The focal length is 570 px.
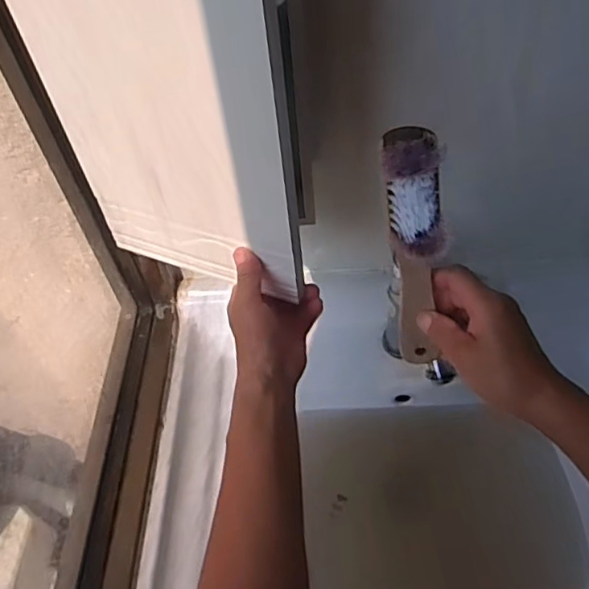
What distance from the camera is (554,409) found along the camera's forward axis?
1.272 feet

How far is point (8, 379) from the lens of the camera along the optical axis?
1.085 m

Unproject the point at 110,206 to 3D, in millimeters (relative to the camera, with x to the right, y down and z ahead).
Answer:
(-171, -83, 520)

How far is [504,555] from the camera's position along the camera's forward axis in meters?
0.761

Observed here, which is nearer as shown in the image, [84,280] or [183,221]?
[183,221]

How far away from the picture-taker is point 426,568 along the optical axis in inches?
31.48

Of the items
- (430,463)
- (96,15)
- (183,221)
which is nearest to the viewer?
(96,15)

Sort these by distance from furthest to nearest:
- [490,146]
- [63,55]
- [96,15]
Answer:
1. [490,146]
2. [63,55]
3. [96,15]

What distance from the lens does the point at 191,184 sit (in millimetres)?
442

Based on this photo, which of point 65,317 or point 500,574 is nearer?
point 500,574

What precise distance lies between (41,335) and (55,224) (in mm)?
281

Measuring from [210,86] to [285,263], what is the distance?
0.526 feet

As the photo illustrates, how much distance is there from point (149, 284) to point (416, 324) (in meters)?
0.424

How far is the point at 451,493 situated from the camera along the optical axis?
806 millimetres

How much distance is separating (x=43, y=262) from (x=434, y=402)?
571mm

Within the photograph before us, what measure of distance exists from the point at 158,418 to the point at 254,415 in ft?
1.019

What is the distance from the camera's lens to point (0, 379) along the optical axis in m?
1.086

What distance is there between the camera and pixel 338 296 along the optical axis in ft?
2.583

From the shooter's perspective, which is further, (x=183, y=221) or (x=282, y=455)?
(x=183, y=221)

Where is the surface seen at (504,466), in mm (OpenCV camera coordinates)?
(276, 222, 768)

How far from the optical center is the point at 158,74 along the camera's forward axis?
36.7cm

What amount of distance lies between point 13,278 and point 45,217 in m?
0.150

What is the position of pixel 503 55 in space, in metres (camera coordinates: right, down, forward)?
(0.198, -0.227, 0.522)
